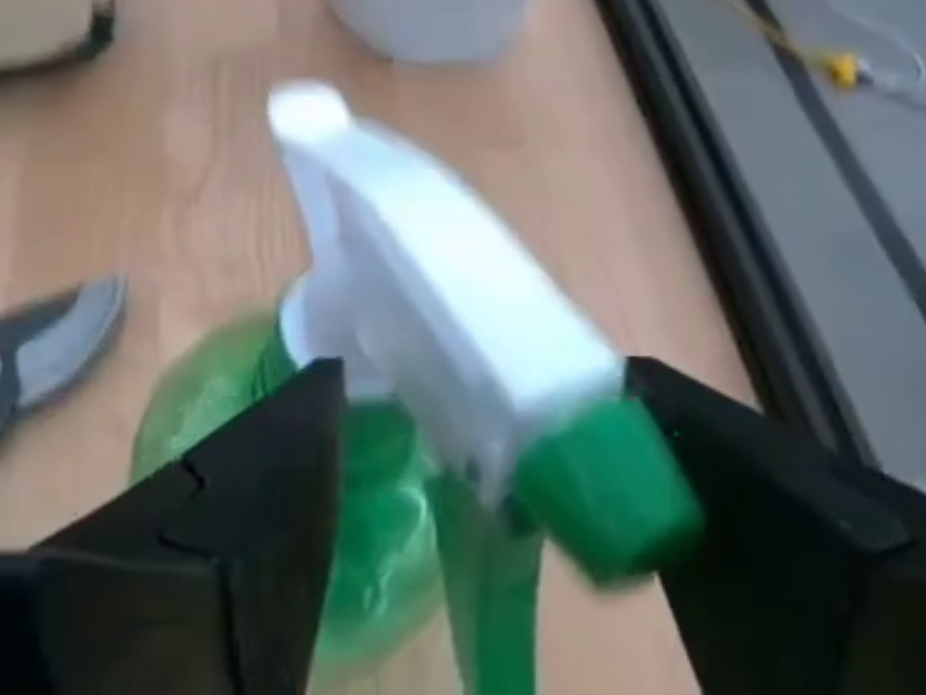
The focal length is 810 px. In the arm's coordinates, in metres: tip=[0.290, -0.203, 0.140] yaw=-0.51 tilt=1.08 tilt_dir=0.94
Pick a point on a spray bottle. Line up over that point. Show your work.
Spray bottle: at (434, 285)
Where the gripper would land: (477, 391)
Gap right in the picture ≈ -0.011 m
Gap up in the picture ≈ -0.001 m
Picture right, in the arm's axes = (cos(yaw), sin(yaw)) = (cos(-0.51), sin(-0.51)) = (0.873, -0.488)
Picture up, in the arm's axes = (-sin(yaw), cos(yaw)) = (0.488, 0.873)
Move = gap right × picture right + gap up × picture up = -0.011 × (0.873, -0.488) + (-0.001) × (0.488, 0.873) = (-0.010, 0.004) m
Goal = tip + move = (0.290, -0.203) + (-0.010, 0.004) = (0.280, -0.199) m
Length of the move = √((-0.010)² + 0.004²) = 0.011 m
Lined up before moving (within 0.02 m)? 0.011 < 0.02, so yes
